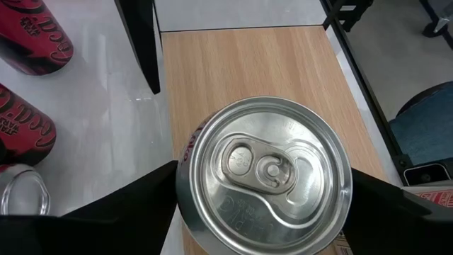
Compared with the red can at x=37, y=49, which side is the silver can at x=265, y=178 on in the image, left or right? right
to bring the silver can at x=265, y=178 to the red can at x=37, y=49, closer to camera or farther from camera? farther
Which vertical direction in the frame gets the red can at x=37, y=49 over to the silver can at x=265, y=178? down
